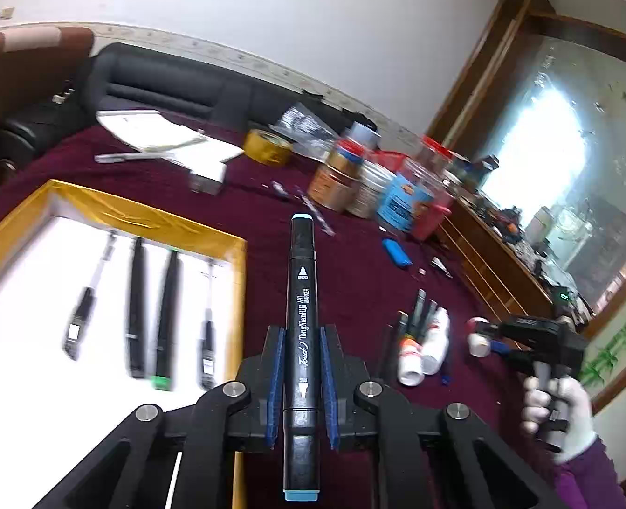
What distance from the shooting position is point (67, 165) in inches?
10.93

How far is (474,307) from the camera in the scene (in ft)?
1.788

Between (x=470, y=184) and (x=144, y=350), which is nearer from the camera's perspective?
(x=144, y=350)

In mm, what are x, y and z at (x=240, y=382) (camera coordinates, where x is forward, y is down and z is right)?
(81, 40, -22)

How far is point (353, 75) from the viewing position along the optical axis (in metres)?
1.537

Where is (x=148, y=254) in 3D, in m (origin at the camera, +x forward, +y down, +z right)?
(0.251, 0.000, -0.162)

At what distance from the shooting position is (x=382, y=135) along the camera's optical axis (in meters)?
1.834

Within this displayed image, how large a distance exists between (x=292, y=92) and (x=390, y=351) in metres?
1.559

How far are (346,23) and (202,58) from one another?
2.891 ft

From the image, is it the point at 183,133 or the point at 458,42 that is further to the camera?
the point at 458,42

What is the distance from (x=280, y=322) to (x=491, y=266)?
1.104 m

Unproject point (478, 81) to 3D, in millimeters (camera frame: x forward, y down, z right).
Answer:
(1359, -1101, 1066)

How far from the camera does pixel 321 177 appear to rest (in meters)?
0.535

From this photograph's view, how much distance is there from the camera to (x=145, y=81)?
1.084 meters

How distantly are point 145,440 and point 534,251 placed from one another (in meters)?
1.319

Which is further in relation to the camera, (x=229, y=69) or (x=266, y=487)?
(x=229, y=69)

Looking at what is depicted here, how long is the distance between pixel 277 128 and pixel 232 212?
3.716 ft

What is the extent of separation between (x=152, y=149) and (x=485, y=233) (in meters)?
1.253

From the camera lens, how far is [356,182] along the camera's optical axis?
1.776 ft

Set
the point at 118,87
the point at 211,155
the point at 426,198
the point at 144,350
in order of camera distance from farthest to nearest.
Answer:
the point at 118,87
the point at 426,198
the point at 211,155
the point at 144,350

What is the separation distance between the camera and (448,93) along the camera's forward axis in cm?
164.4

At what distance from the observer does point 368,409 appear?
7.2 cm

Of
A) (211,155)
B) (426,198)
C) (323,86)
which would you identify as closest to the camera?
(211,155)
